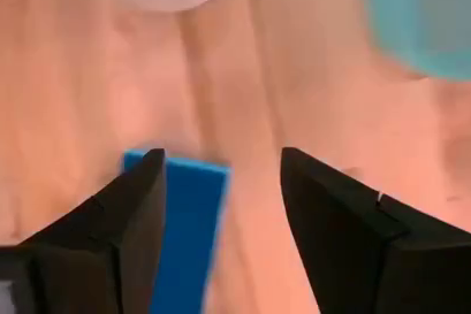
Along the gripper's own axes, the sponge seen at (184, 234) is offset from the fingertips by 17 mm left, 96 mm down and 87 mm forward.
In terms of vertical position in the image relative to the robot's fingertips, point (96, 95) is further up.
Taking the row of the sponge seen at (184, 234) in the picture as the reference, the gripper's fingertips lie above it.
